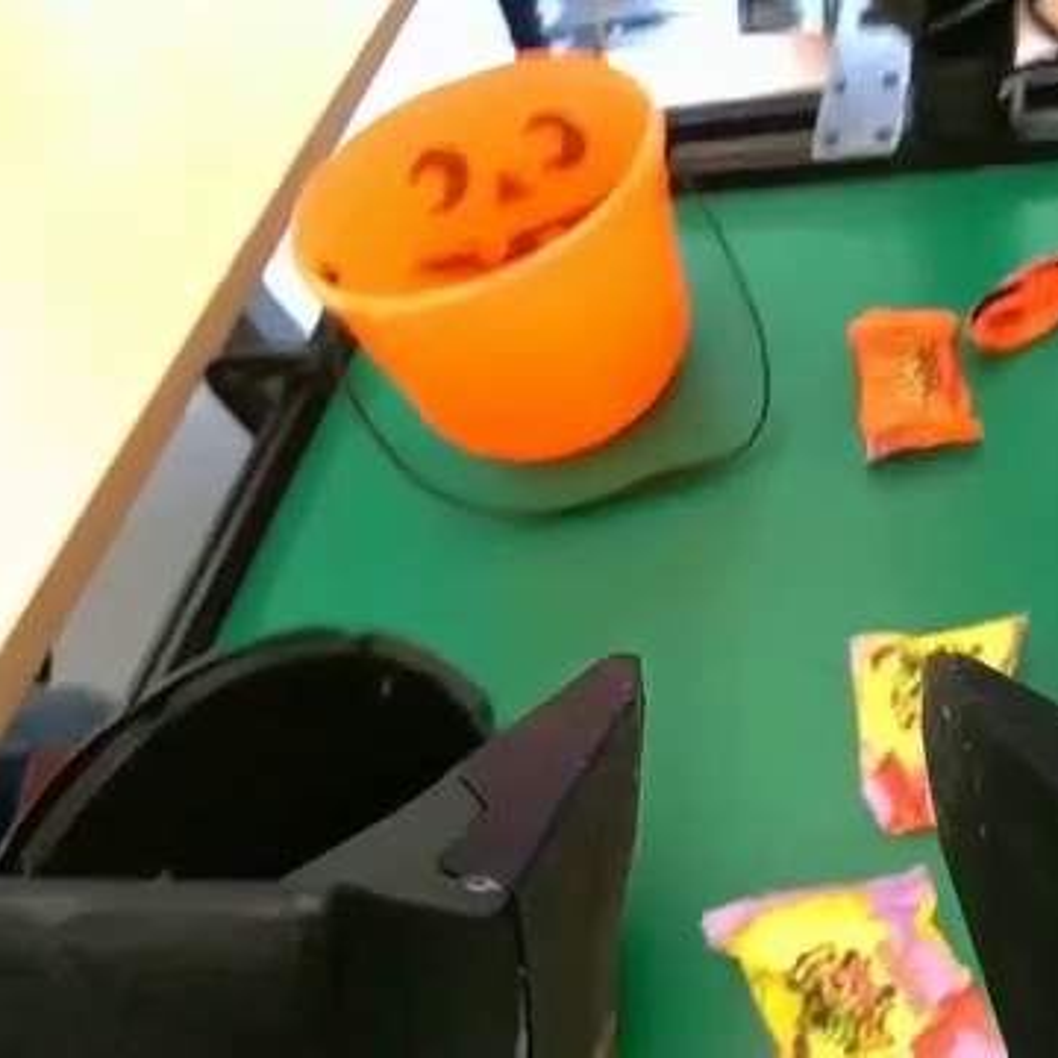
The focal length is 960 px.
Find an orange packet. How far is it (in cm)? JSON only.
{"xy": [912, 392], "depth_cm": 43.8}
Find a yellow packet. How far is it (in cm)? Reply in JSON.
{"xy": [886, 650], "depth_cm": 37.1}
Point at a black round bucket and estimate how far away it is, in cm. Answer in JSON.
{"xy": [298, 733], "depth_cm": 32.1}
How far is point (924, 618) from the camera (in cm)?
39.0
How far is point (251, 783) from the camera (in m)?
0.33
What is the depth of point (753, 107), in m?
0.60
